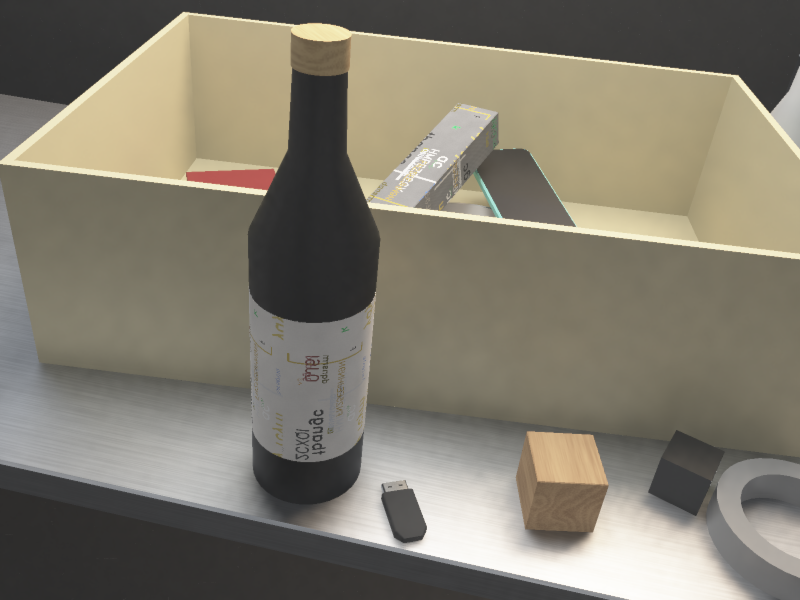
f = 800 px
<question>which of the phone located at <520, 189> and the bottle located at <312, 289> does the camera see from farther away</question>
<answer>phone</answer>
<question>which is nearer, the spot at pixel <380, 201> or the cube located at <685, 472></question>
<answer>cube located at <685, 472></answer>
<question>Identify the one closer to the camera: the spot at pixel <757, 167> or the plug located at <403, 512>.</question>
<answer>plug located at <403, 512></answer>
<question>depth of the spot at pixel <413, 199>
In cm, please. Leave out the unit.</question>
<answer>72.3</answer>
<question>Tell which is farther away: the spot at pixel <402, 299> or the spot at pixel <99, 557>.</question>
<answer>spot at pixel <99, 557></answer>
